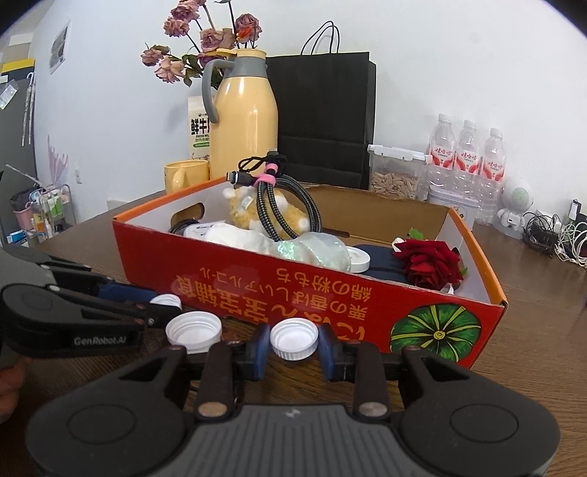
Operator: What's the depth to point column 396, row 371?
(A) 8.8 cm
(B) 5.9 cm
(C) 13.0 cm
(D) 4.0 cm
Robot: (A) 8.8 cm
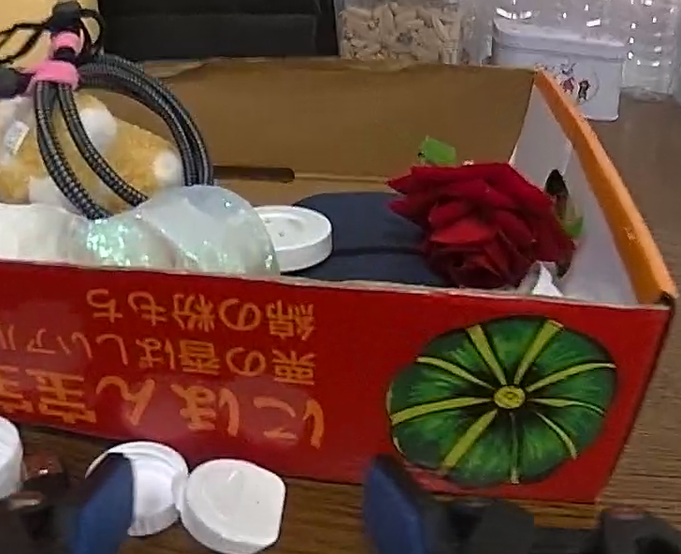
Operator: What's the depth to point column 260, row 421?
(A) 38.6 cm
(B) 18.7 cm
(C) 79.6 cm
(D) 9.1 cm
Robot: (B) 18.7 cm
